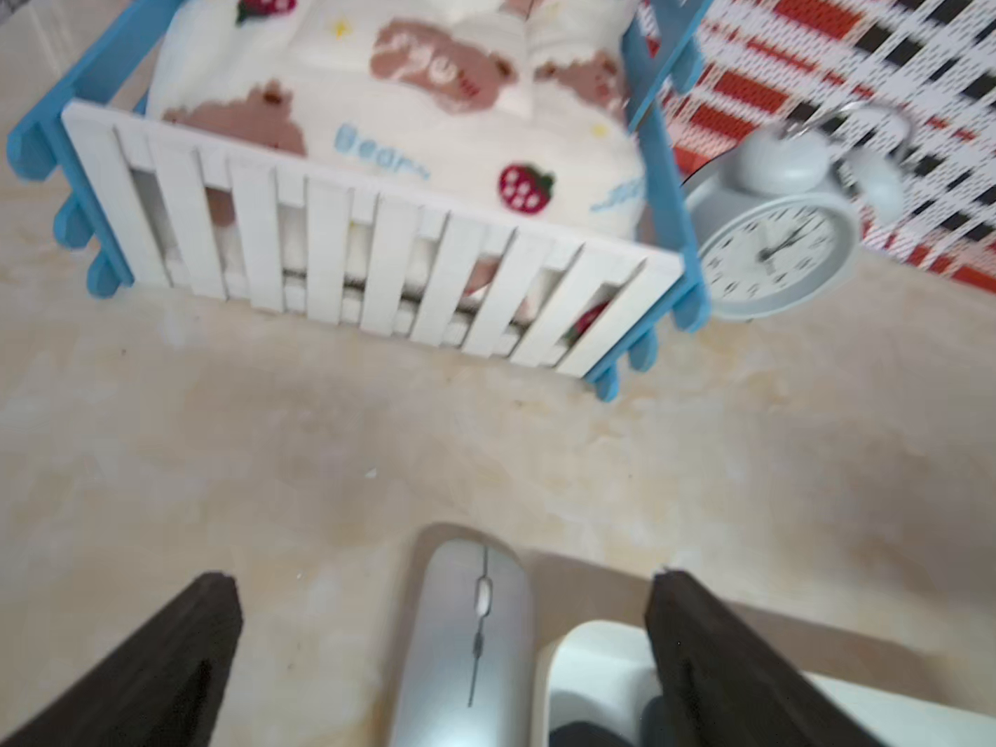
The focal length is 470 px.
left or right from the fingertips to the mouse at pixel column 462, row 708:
Right
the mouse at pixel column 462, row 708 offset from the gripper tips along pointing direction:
1.7 in
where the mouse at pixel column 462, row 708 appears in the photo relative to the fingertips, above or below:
Below
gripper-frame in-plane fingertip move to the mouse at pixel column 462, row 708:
Right: 0.4 in and down: 4.9 in
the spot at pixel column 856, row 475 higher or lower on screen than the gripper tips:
Higher
